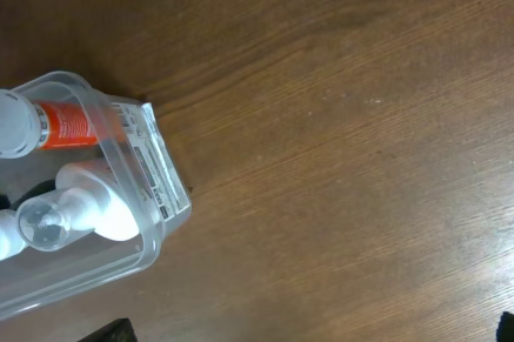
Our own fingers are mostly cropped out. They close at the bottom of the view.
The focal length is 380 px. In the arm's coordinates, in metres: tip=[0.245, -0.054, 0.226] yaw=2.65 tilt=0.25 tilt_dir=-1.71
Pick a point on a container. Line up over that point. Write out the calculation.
Container: pixel (38, 277)
Where the gripper would land: (327, 187)
Offset right in the image ≈ -0.282 m
Offset up in the image ≈ -0.098 m
Image right, in the arm's axes = (cos(yaw), sin(yaw)) = (cos(2.65), sin(2.65)) = (-0.882, 0.472)
Image up, in the arm's axes = (-sin(yaw), cos(yaw)) = (-0.472, -0.882)
Move = offset right * image right + offset up * image up = -0.282 * (-0.882, 0.472) + (-0.098) * (-0.472, -0.882) = (0.295, -0.047) m
Target = tip + move = (0.245, -0.054) + (0.295, -0.047) = (0.540, -0.101) m
Distance to move = sqrt(0.295^2 + (-0.047)^2) = 0.299 m
Lined up before moving (within 0.02 m)? 0.299 >= 0.02, so no
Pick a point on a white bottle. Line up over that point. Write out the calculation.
White bottle: pixel (85, 208)
Where the gripper would land: (327, 187)
Offset right in the image ≈ -0.137 m
Offset up in the image ≈ 0.004 m
Image right, in the arm's axes = (cos(yaw), sin(yaw)) = (cos(2.65), sin(2.65)) = (-0.882, 0.472)
Image up, in the arm's axes = (-sin(yaw), cos(yaw)) = (-0.472, -0.882)
Move = offset right * image right + offset up * image up = -0.137 * (-0.882, 0.472) + 0.004 * (-0.472, -0.882) = (0.119, -0.068) m
Target = tip + move = (0.245, -0.054) + (0.119, -0.068) = (0.364, -0.122) m
Distance to move = sqrt(0.119^2 + (-0.068)^2) = 0.137 m
Lined up before moving (within 0.02 m)? 0.137 >= 0.02, so no
